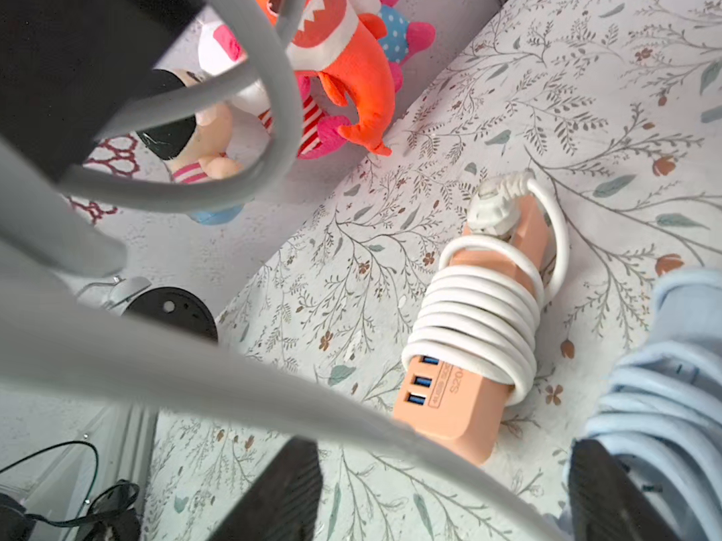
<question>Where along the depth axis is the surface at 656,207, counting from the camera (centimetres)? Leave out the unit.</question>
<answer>25.9</answer>
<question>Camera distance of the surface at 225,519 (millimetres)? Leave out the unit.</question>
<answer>82</answer>
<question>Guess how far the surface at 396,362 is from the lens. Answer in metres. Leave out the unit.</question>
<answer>0.366</answer>
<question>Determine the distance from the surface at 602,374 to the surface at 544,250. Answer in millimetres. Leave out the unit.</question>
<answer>96</answer>
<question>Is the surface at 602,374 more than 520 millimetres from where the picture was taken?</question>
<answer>nope</answer>
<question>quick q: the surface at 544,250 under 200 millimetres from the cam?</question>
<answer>nope</answer>
